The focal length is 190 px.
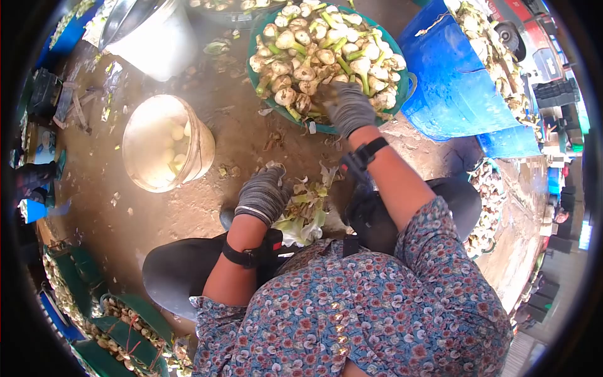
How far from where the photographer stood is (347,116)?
0.358 metres

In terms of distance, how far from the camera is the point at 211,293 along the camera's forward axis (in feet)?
0.825

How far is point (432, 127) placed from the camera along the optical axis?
0.660 metres

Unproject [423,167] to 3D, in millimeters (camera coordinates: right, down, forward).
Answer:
(550, -48, 768)

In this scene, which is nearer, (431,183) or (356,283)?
(356,283)

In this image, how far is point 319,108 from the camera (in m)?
0.510

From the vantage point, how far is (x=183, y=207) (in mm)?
639

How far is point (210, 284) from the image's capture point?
26.1 cm

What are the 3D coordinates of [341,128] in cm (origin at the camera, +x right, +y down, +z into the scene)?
(7.2, -9.5, 36.4)

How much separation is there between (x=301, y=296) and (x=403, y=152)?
2.407ft

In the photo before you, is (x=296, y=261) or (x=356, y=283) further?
(x=296, y=261)

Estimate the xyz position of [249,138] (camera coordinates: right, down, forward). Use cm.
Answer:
(-19.9, -13.9, 66.0)

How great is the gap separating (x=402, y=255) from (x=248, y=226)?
0.267 m

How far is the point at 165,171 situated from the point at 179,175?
20.8cm

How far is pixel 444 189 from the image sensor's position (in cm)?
34.8

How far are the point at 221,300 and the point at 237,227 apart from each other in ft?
0.421

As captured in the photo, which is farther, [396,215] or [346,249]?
[346,249]

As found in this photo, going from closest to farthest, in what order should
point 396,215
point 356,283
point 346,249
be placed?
point 356,283 → point 396,215 → point 346,249

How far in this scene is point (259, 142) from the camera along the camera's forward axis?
666 millimetres

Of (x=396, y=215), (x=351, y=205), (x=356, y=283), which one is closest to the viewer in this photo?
(x=356, y=283)

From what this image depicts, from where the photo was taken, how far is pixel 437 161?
79.1 centimetres

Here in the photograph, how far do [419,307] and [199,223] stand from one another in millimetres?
733

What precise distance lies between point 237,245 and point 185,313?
0.686 feet
